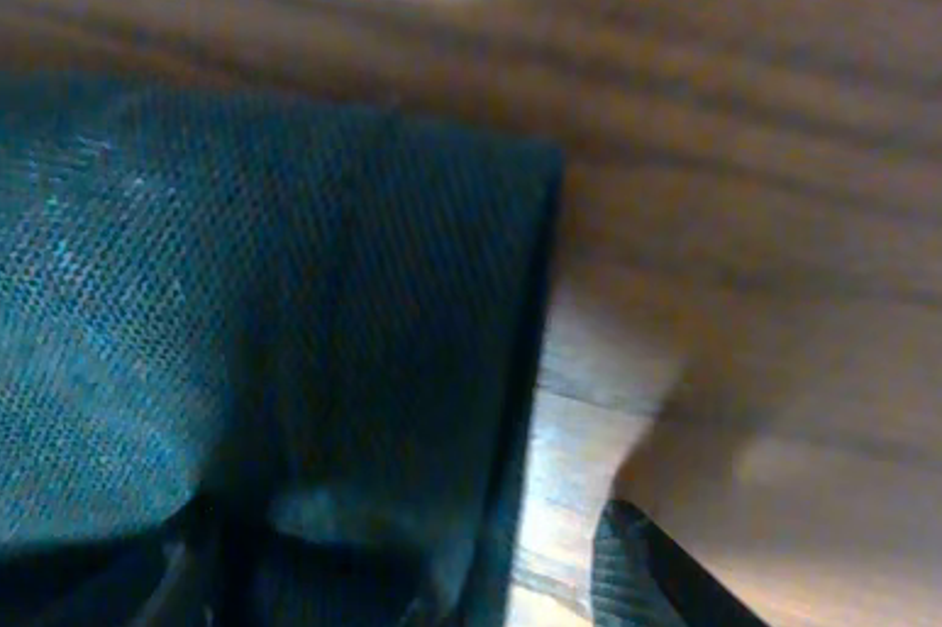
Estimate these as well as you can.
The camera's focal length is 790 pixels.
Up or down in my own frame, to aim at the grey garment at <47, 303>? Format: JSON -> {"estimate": "up"}
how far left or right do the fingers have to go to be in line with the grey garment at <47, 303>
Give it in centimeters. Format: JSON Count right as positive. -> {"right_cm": -3.9}
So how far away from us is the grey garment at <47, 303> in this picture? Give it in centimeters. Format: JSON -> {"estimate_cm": 8.5}
